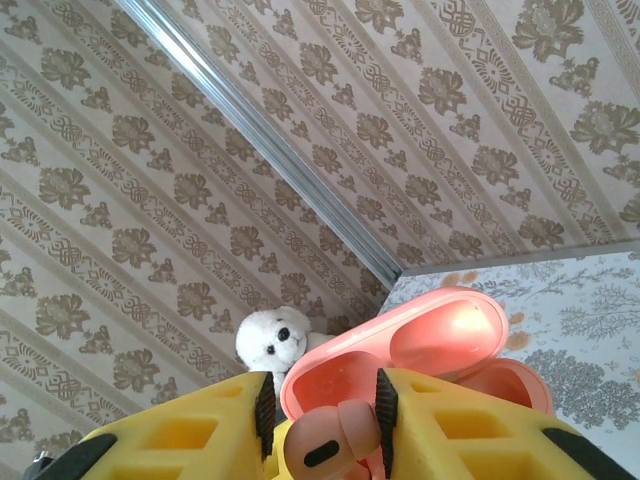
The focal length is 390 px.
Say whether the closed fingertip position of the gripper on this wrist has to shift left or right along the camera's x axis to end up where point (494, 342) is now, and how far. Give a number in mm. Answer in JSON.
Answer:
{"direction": "right", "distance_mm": 40}

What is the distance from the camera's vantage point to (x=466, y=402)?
0.072 metres

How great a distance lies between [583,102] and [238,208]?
55.6 cm

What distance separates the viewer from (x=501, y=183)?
57.5cm

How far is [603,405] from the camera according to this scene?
386mm

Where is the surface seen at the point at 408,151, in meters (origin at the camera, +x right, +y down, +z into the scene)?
(0.138, -0.142, 0.629)

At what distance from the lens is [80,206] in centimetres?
60.4

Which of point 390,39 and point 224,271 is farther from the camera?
point 224,271

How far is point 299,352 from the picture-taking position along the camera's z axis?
0.608m

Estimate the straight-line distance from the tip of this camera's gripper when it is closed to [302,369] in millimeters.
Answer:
9

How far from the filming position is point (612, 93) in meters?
0.412

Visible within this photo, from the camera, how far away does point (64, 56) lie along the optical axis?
62.2cm

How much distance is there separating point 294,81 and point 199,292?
0.396 m

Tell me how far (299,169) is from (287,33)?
27.1 centimetres

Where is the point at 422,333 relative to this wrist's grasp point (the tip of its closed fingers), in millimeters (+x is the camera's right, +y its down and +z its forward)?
(24, -12, 4)

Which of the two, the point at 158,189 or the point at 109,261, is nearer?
the point at 109,261

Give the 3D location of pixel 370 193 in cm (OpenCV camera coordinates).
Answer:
(9.2, -9.0, 76.0)

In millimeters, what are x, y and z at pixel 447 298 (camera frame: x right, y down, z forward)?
(30, 14, 94)

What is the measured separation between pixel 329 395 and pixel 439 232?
0.668 meters

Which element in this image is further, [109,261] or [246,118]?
[246,118]

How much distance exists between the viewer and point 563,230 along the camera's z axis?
1.883 feet

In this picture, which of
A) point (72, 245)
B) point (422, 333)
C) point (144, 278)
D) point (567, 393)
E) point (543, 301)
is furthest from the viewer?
point (144, 278)

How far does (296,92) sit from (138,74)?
282 mm

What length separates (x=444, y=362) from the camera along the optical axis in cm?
9.7

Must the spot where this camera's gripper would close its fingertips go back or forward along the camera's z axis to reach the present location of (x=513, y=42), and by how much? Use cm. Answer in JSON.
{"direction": "forward", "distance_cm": 33.6}

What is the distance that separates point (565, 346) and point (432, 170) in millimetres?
314

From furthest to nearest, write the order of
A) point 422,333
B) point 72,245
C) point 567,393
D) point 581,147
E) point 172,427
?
1. point 72,245
2. point 581,147
3. point 567,393
4. point 422,333
5. point 172,427
